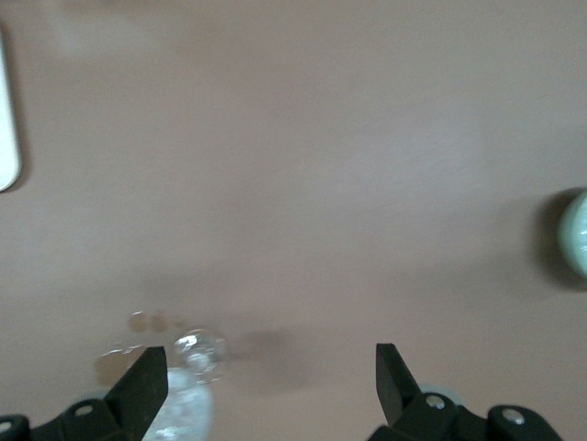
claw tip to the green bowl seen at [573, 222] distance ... 41.3 centimeters.
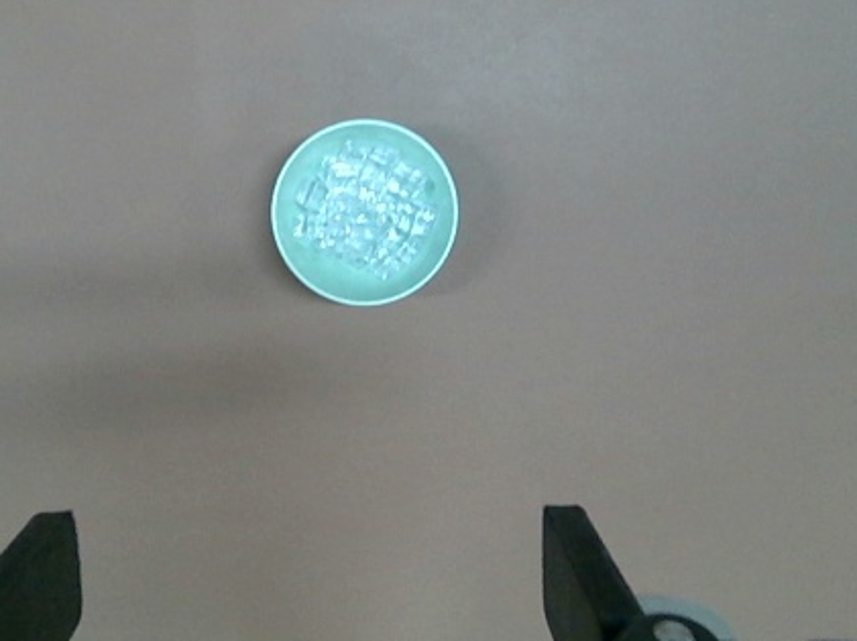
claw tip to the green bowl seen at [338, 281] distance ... 43.6 centimeters.
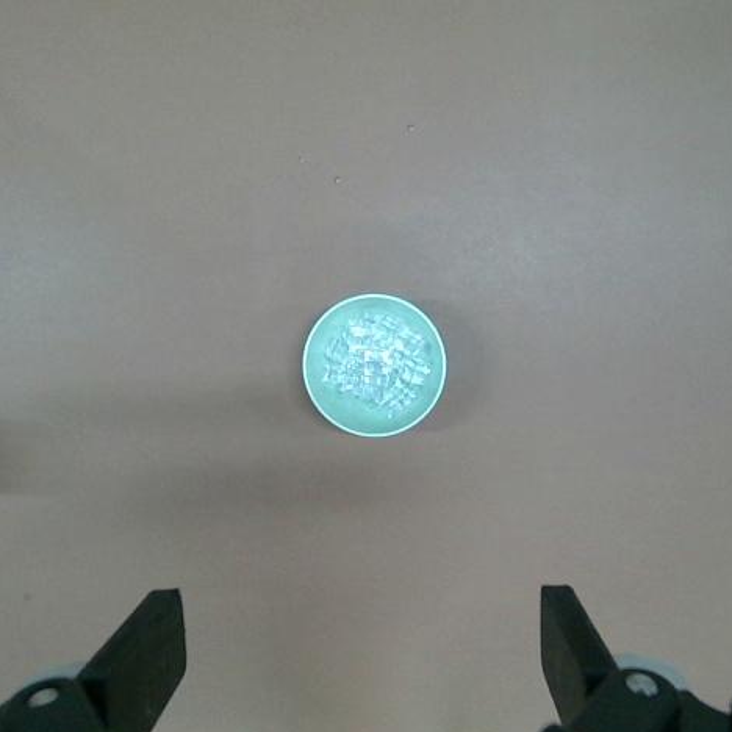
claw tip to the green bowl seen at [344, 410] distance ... 43.8 centimeters.
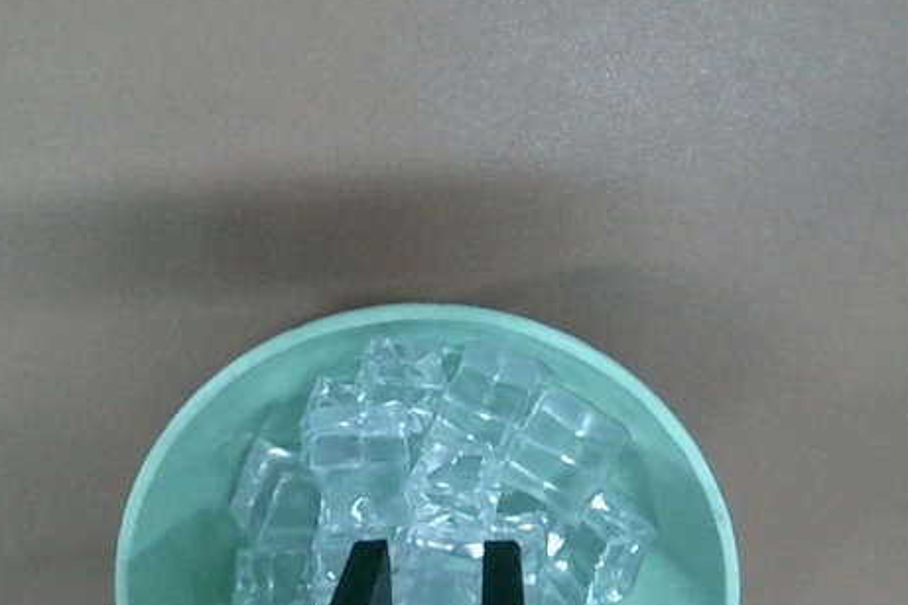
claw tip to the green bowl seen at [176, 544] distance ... 6.4 centimeters.
